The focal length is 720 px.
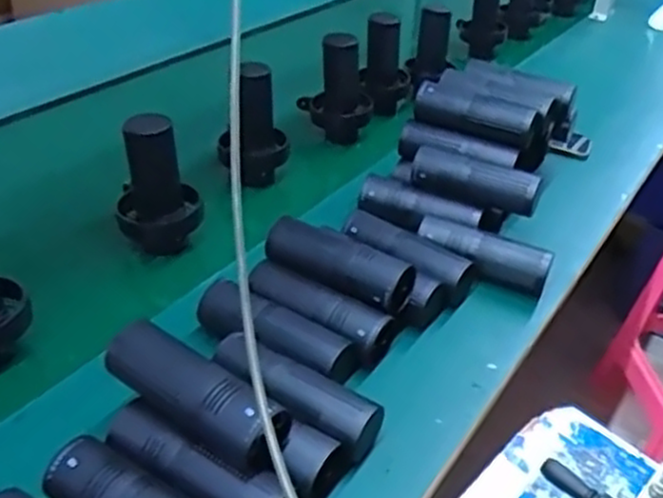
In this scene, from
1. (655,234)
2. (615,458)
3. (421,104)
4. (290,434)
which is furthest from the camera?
(655,234)

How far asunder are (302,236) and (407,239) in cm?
14.5

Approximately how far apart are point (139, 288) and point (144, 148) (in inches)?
6.65

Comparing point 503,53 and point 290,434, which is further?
point 503,53

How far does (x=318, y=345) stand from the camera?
0.714m

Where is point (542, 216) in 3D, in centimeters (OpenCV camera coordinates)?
(30.6, -4.7, 102.8)

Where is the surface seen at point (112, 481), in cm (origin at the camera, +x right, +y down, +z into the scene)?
(-16.4, 17.5, 56.3)

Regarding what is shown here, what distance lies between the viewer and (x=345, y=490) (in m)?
0.634

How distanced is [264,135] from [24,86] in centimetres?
43.9

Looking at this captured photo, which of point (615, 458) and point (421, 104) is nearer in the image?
point (615, 458)

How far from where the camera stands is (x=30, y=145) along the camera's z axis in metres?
1.202

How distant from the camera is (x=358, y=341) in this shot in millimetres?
715

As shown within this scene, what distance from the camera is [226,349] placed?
685 millimetres

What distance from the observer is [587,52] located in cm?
167.7

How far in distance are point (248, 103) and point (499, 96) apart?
350mm

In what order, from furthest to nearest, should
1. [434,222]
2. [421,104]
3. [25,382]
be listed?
1. [421,104]
2. [434,222]
3. [25,382]

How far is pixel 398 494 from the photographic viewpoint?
63.2cm

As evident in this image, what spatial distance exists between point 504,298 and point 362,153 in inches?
18.20

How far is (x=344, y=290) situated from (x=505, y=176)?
0.915 ft

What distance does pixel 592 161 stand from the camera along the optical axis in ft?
3.863

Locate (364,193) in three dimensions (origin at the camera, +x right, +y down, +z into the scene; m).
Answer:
(0.045, -0.073, 0.960)

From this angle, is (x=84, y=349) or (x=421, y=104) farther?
(x=421, y=104)

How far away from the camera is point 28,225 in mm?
876
